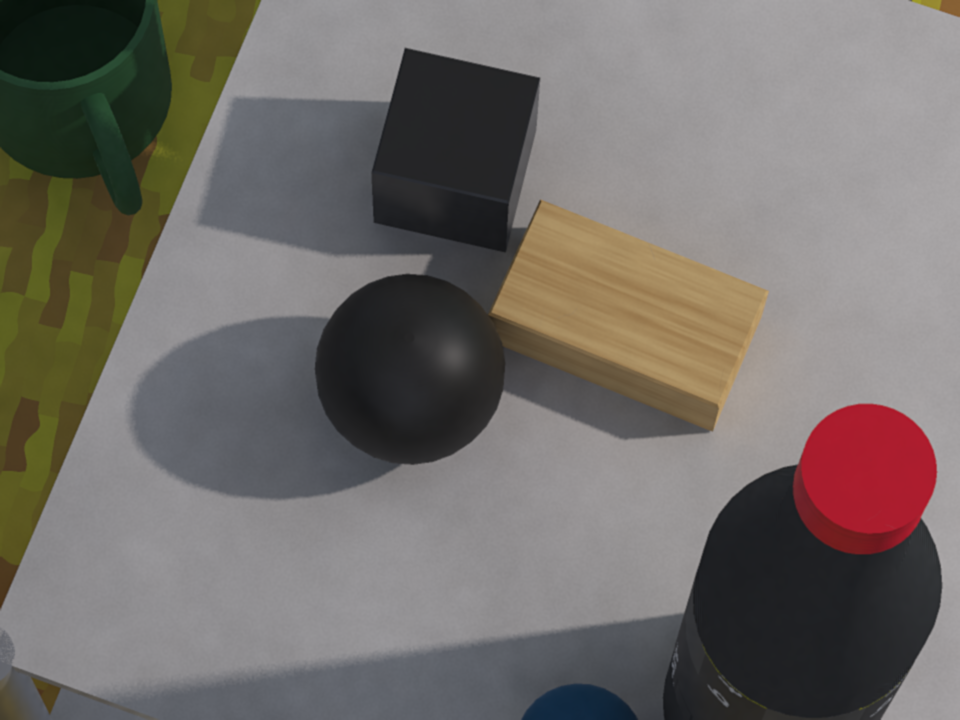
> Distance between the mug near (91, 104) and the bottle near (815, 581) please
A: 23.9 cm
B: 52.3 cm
B
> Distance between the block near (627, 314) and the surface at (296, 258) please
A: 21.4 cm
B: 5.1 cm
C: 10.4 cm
C
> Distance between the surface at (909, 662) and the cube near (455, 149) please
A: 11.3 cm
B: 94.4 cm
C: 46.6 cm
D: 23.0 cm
D
